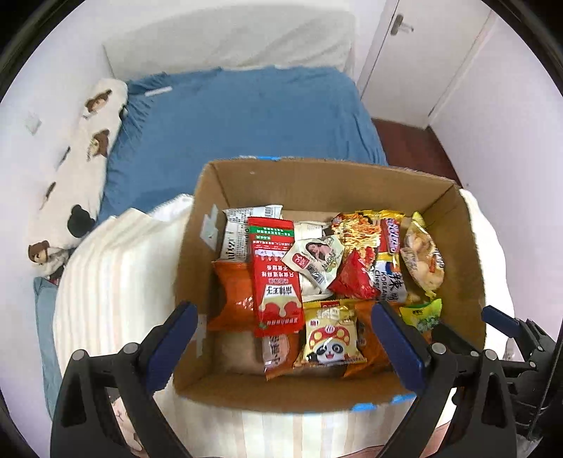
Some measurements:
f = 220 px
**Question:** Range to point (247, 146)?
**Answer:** 741 millimeters

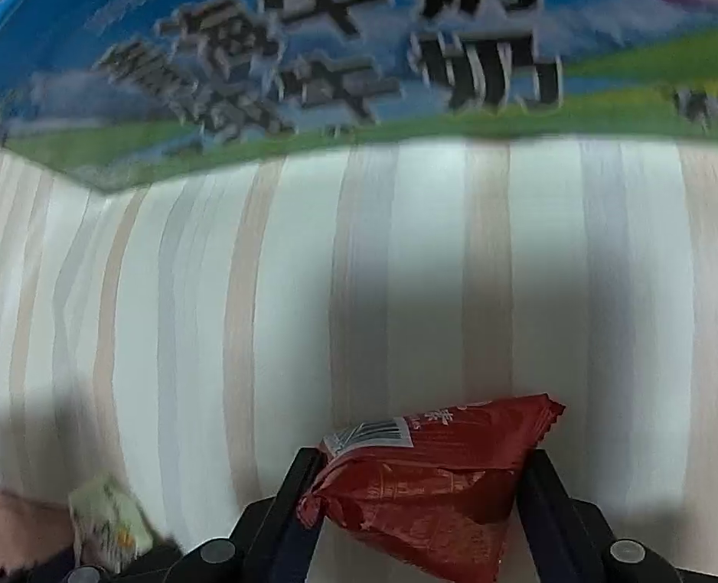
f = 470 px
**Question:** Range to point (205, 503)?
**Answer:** 137 millimeters

